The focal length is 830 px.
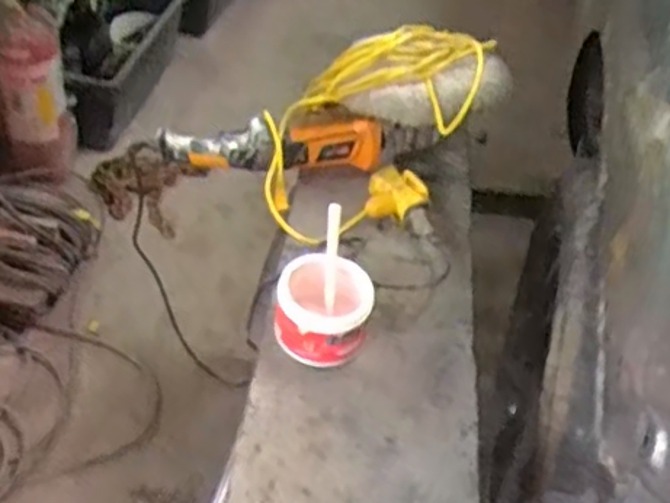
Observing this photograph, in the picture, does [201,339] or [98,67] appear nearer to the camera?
[201,339]

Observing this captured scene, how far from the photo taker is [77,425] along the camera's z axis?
1549 mm

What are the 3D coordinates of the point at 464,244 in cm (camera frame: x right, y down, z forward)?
(17.8, -0.9, 115.1)

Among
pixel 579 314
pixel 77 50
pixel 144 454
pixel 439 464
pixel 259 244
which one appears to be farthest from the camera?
pixel 77 50

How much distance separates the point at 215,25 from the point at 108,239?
3.885 ft

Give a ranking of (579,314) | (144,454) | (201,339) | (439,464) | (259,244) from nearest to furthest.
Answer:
1. (439,464)
2. (579,314)
3. (144,454)
4. (201,339)
5. (259,244)

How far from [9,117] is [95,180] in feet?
0.81

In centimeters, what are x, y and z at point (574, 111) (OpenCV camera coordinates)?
(41.3, -24.1, 144.2)

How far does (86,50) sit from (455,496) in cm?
184.0

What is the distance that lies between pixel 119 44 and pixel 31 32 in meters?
0.55

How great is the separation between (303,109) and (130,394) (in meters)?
0.74

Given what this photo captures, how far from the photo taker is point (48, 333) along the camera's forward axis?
1661mm

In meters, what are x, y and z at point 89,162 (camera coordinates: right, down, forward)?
(-0.627, -0.228, 2.125)

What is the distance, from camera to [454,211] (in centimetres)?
117.9

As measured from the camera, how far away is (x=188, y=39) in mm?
2745

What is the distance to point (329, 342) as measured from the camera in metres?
0.92

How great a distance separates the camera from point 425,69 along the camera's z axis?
1116mm

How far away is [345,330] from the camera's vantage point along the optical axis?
3.012 feet

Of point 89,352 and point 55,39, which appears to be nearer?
point 89,352

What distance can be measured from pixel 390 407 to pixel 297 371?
111 mm

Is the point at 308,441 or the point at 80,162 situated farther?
the point at 80,162

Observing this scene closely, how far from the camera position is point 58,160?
2.02 m

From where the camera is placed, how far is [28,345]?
1.63 m
